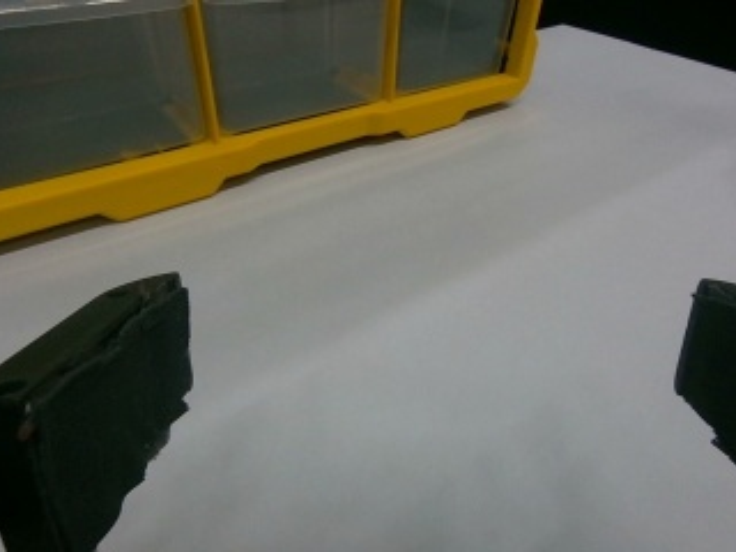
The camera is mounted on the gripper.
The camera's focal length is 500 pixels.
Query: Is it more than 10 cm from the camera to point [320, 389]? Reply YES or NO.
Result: YES
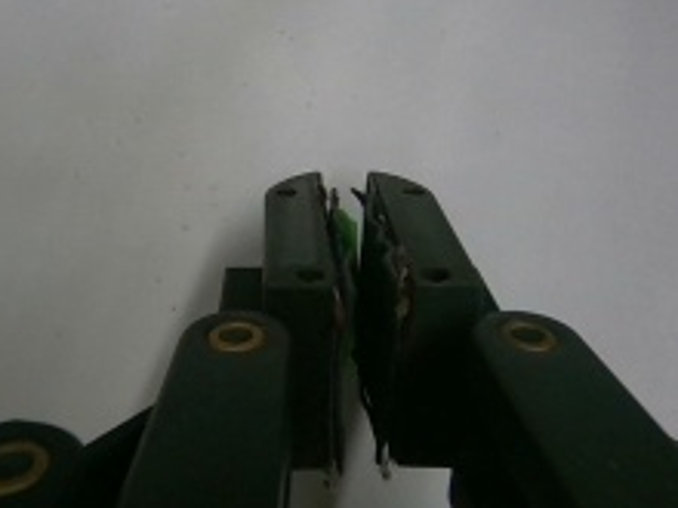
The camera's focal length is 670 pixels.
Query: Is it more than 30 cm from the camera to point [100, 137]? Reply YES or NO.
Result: NO
